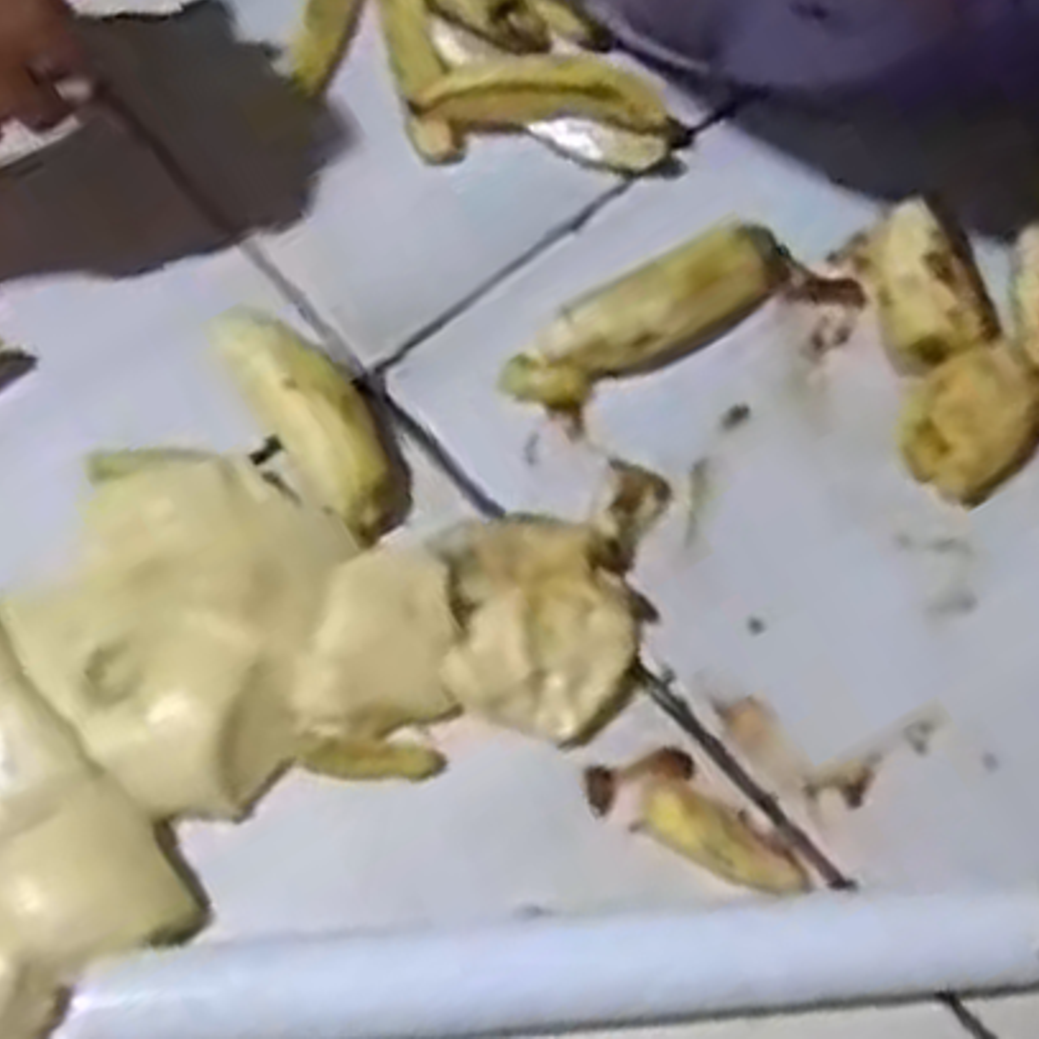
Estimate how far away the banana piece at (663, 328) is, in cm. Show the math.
Endpoints: (507, 393), (783, 250)
True span: about 8.8 cm
Apparent span = sqrt((783 - 507)^2 + (393 - 250)^2) = 311 px
Focal length: about 1800 px
Distance = focal length * true span / apparent span = 1800 * 8.8 / 311 = 50.9 cm
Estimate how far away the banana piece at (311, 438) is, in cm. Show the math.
Endpoints: (237, 309), (384, 534)
True span: about 7.4 cm
Apparent span = sqrt((384 - 237)^2 + (534 - 309)^2) = 269 px
Distance = focal length * true span / apparent span = 1800 * 7.4 / 269 = 49.5 cm
